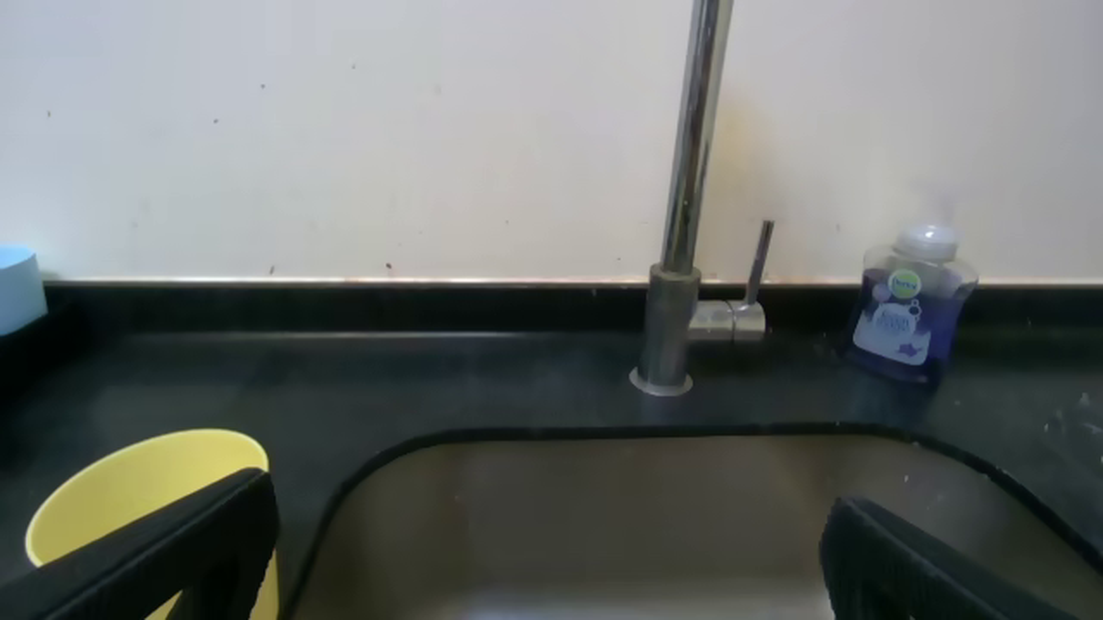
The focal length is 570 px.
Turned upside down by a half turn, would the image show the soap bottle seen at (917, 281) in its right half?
no
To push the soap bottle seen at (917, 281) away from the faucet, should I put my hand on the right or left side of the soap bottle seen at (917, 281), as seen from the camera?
left
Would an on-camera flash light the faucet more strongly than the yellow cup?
no
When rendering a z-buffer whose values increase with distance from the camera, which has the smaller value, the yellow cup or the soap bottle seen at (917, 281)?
the yellow cup
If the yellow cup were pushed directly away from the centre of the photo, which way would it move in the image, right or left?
left
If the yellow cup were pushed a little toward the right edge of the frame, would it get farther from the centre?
no
